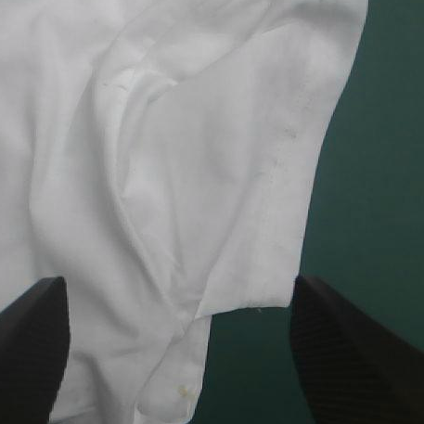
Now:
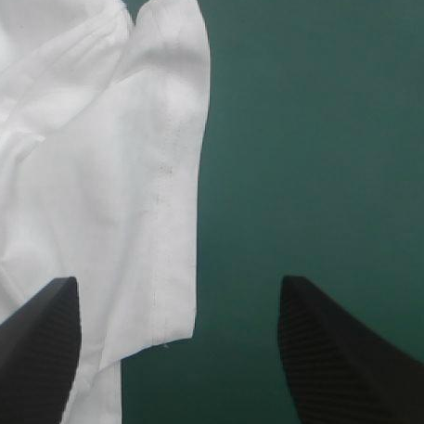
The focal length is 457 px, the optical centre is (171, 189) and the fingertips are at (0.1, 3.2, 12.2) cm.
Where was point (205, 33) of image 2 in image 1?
out of view
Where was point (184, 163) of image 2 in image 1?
[311, 129]
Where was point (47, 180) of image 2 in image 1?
[173, 126]
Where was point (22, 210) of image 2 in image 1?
[145, 151]
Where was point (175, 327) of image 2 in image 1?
[273, 293]
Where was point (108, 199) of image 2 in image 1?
[229, 154]
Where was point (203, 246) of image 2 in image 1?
[314, 218]
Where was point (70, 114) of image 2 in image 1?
[206, 62]
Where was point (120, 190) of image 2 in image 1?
[243, 147]
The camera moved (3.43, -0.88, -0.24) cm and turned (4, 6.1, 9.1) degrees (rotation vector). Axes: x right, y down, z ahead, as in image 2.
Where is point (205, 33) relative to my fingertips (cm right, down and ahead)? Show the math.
Match in image 1: out of view, so can't triangulate
Depth by eye: about 23.2 cm
Right of the camera = (x - centre x) * depth / focal length = (205 - 171) * 23.2 / 457 = 1.7 cm
Down from the camera = (y - centre y) * depth / focal length = (33 - 189) * 23.2 / 457 = -7.9 cm
Offset = (right, down, depth) - fingertips = (1.7, -7.9, 23.2) - (0.1, 3.2, 12.2) = (1.6, -11.1, 11.0) cm
Between the fingers? no
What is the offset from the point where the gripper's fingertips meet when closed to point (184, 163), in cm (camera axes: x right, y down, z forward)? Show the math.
Match in image 1: (311, 129)
Lens distortion: small
Without the rotation = (311, 129) rotated by (-4, -6.1, -9.1) degrees = (250, 145)
Shift in x = 250 - 184 = 66 px
Pixels from centre = 250 - 171 = 79 px
Depth = (focal length * move right - pixels from centre * move ahead) / shift = (457 * 3.43 - 79 * (-0.24)) / 66 = (1567.51 - (-18.96)) / 66 = 1586.47 / 66 = 24.0 cm
Right of the camera = (x - centre x) * depth / focal length = (184 - 171) * 24.0 / 457 = 0.7 cm
Down from the camera = (y - centre y) * depth / focal length = (163 - 189) * 24.0 / 457 = -1.4 cm
Offset = (right, down, depth) - fingertips = (0.7, -1.4, 24.0) - (0.1, 3.2, 12.2) = (0.6, -4.6, 11.8) cm
Between the fingers? no
